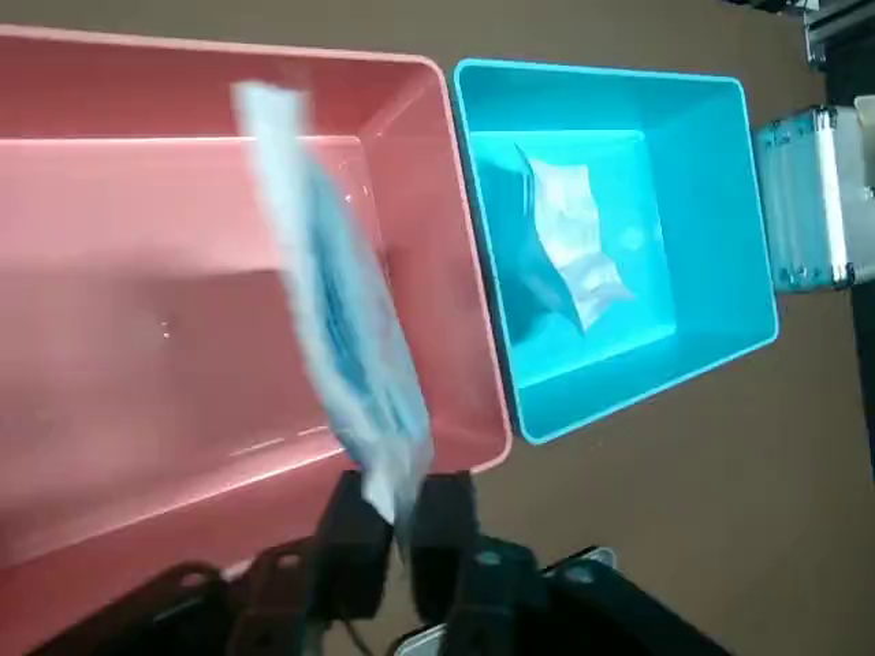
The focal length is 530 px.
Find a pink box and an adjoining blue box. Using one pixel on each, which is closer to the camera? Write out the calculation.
Pink box: at (166, 438), depth ≈ 31.0 cm
Adjoining blue box: at (661, 140), depth ≈ 53.9 cm
Compare the depths: 31.0 < 53.9
Closer to the camera: pink box
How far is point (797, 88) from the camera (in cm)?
72.7
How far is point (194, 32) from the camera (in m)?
0.325
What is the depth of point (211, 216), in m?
0.326
